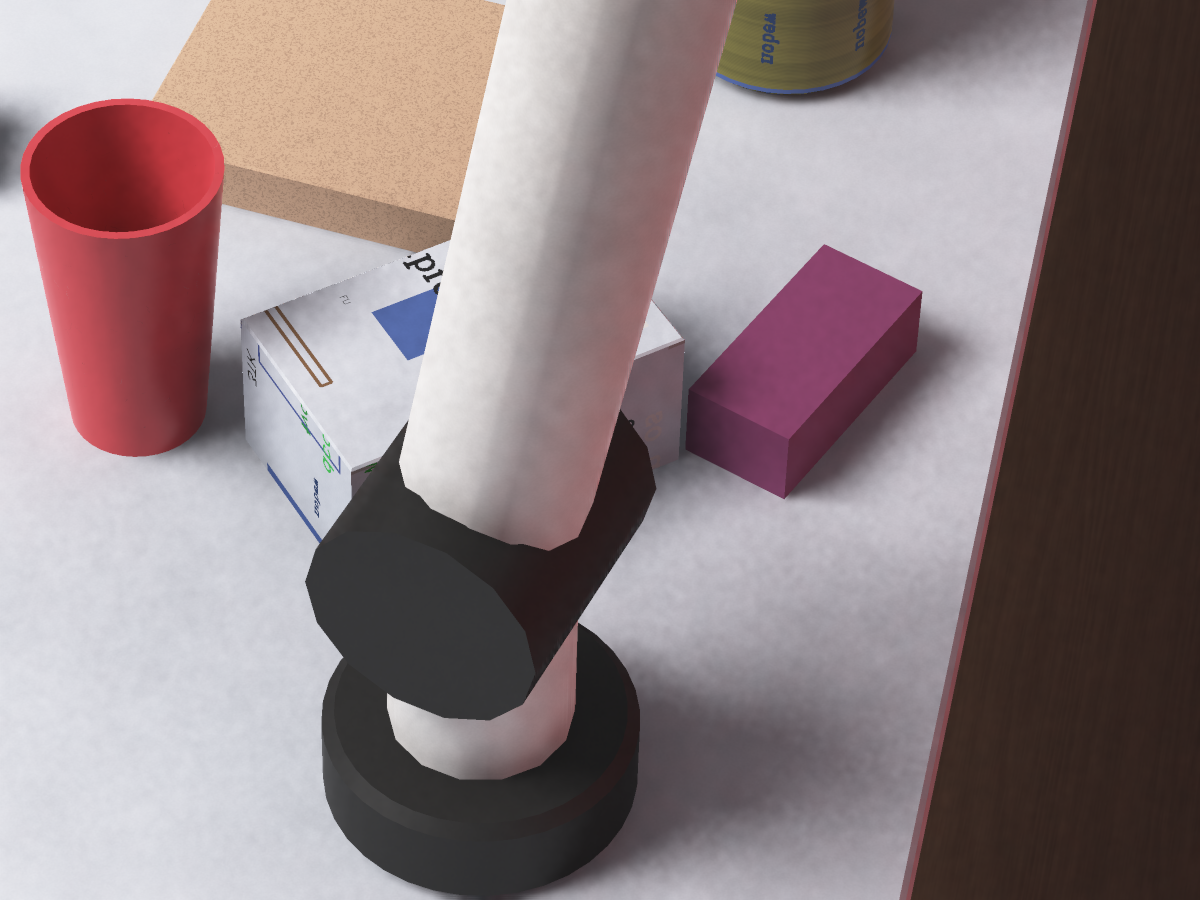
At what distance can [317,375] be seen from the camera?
5.053 feet

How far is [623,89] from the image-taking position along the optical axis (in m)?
1.22

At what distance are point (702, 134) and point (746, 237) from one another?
2.17 inches

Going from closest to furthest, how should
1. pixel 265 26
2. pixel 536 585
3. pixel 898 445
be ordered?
pixel 536 585 < pixel 898 445 < pixel 265 26

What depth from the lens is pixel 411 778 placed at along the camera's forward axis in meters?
1.46

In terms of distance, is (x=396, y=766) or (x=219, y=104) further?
(x=219, y=104)

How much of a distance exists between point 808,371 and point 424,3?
0.23 m

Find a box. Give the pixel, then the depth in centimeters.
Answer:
(342, 108), 168.3 centimeters

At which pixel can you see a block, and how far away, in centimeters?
(803, 371), 158.8 centimeters

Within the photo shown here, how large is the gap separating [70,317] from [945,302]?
314 mm

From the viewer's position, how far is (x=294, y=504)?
5.176ft

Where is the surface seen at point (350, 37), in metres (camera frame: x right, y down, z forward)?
(-0.090, -0.149, 1.708)

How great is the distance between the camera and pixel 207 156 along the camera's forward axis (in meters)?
1.54

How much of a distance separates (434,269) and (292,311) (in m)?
0.05

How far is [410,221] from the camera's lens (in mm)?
1654

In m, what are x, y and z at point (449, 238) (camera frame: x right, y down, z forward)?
(-0.053, -0.074, 1.653)

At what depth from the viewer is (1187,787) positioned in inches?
95.37

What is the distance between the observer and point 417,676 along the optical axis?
1409 mm

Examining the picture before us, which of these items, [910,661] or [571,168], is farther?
[910,661]
